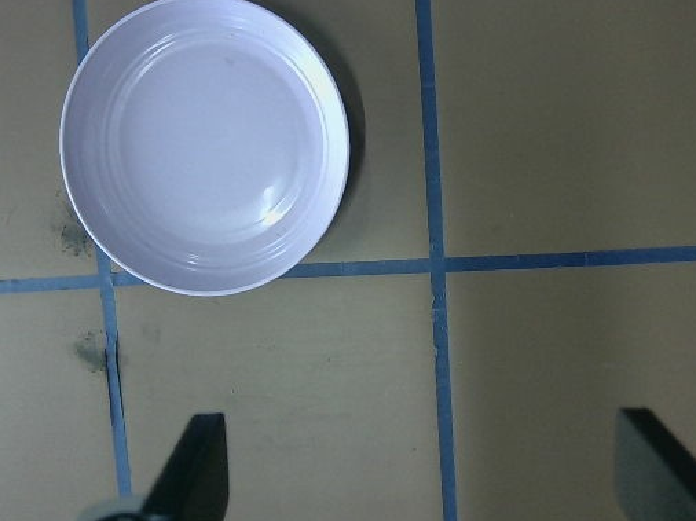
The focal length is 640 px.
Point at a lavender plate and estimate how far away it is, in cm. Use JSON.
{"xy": [207, 146], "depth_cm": 44.1}
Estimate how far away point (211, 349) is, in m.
0.457
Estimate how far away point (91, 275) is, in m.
0.462
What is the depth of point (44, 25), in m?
0.451
